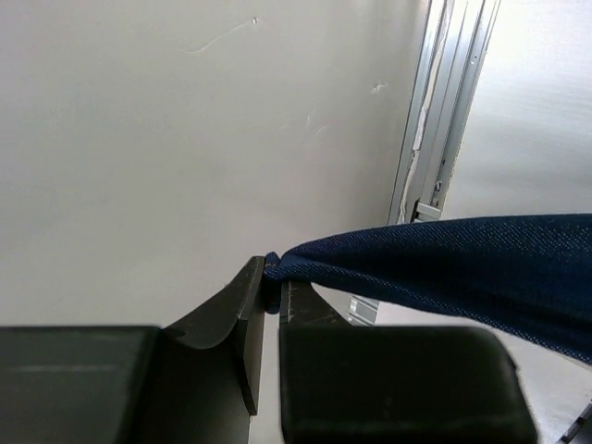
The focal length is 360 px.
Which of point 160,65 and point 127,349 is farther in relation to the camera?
point 160,65

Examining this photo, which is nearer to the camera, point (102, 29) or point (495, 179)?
point (102, 29)

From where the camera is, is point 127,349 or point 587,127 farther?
point 587,127

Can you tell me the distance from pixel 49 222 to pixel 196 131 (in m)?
0.073

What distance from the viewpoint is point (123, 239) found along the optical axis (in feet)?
0.526

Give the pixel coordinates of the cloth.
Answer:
[462,268]

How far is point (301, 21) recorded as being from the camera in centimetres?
19.7

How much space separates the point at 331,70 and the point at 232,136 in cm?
9.1

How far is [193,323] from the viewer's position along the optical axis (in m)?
0.082

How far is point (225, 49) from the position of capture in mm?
166

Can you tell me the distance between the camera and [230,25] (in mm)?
163

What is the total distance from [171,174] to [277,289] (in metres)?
0.079

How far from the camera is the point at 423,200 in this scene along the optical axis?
13.66 inches

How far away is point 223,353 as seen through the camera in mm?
64

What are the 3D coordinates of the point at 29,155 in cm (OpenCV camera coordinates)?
(-8.7, -2.3, 12.1)

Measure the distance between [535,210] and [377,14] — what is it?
0.601 feet

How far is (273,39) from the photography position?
0.611ft

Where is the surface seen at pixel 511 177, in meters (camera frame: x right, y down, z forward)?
(0.167, -0.036, 0.270)
